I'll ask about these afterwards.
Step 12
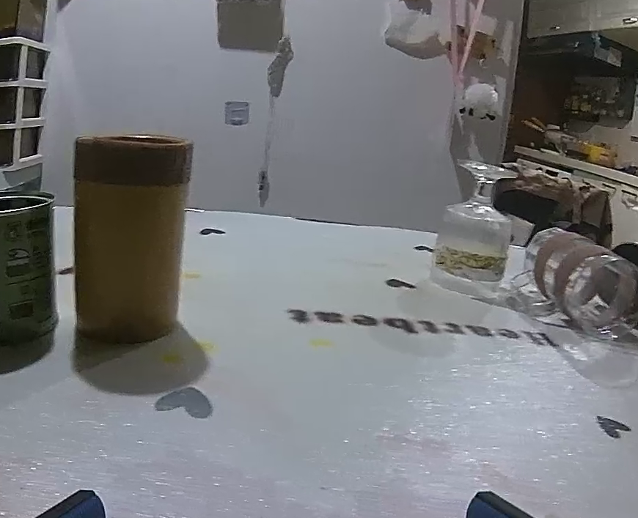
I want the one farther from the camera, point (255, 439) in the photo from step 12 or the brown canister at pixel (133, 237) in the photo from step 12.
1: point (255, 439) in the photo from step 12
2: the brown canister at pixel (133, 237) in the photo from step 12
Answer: 2
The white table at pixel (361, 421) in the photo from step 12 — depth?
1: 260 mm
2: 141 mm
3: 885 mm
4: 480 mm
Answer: 1
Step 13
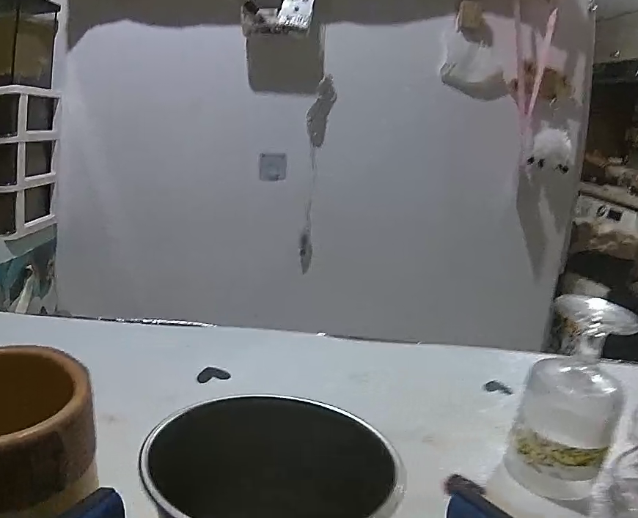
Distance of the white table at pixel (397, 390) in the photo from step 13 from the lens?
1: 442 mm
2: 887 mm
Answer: 1
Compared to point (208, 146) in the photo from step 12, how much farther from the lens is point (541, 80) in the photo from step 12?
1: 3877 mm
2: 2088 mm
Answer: 2
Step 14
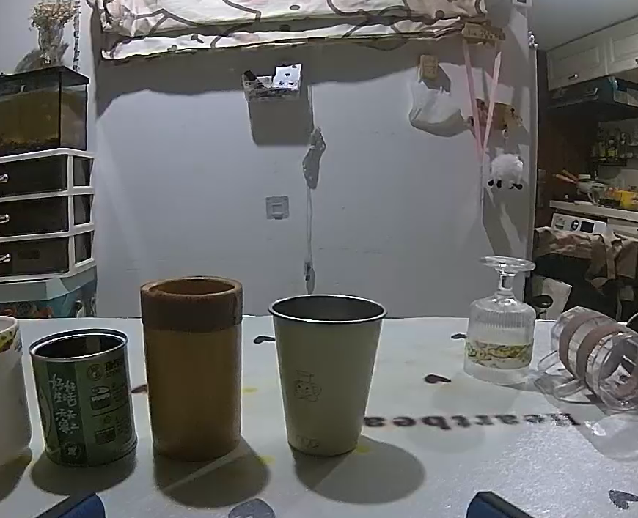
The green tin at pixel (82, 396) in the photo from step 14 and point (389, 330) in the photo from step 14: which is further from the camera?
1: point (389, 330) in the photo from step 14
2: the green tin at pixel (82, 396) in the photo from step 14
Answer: 1
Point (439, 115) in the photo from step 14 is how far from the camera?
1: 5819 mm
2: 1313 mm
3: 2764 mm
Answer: 2
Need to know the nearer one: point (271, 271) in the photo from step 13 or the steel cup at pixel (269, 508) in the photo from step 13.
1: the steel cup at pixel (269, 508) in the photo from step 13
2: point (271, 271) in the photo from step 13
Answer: 1
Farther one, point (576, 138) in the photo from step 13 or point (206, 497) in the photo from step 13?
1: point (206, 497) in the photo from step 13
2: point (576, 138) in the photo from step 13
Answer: 2
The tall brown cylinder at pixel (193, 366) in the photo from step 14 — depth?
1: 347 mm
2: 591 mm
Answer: 1
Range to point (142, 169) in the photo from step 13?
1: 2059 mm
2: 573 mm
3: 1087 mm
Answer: 3
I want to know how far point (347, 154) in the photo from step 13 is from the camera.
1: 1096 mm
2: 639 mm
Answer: 1
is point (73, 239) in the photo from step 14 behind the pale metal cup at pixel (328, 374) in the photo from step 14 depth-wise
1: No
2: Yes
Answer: 2
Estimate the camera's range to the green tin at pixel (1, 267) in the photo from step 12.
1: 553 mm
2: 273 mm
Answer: 2
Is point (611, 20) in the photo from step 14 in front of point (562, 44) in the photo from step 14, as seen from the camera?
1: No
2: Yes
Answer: 2
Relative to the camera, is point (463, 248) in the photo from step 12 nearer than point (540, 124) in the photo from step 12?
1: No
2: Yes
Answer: 2
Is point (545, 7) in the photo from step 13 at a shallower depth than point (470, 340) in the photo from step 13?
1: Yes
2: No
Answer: 1
